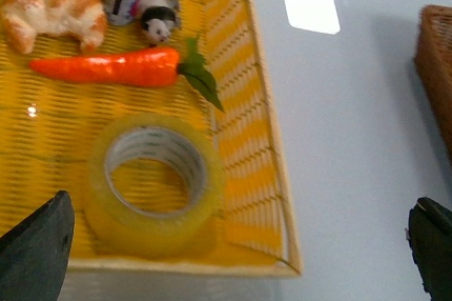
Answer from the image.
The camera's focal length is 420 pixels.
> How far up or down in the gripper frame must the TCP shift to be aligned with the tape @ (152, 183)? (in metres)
You'd move 0.175 metres down.
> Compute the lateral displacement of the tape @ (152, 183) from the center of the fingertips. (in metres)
0.051 metres to the left, roughly.
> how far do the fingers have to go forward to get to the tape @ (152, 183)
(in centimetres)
The tape @ (152, 183): 23.0 centimetres.
